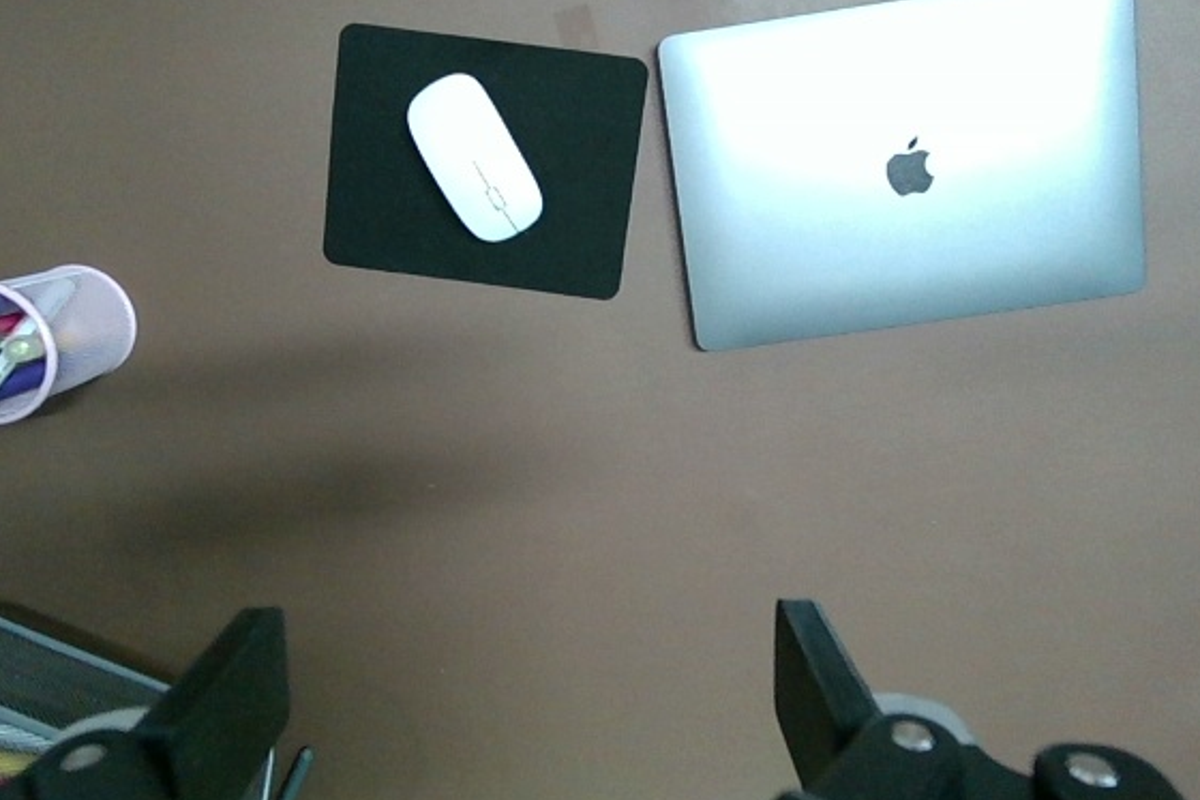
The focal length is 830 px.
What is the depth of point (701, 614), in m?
0.611
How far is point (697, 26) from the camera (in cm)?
54.2
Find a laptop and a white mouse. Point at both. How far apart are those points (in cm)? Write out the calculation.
Laptop: pixel (916, 159), depth ≈ 54.3 cm
White mouse: pixel (468, 149), depth ≈ 53.8 cm
Offset in the image plane ≈ 29.3 cm
Depth offset = 54.3 - 53.8 = 0.5 cm
Distance = √(offset in the image plane² + depth offset²) = √(29.3² + 0.5²) = 29.3 cm
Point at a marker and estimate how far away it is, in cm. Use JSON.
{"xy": [26, 378], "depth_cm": 52.3}
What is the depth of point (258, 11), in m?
0.551
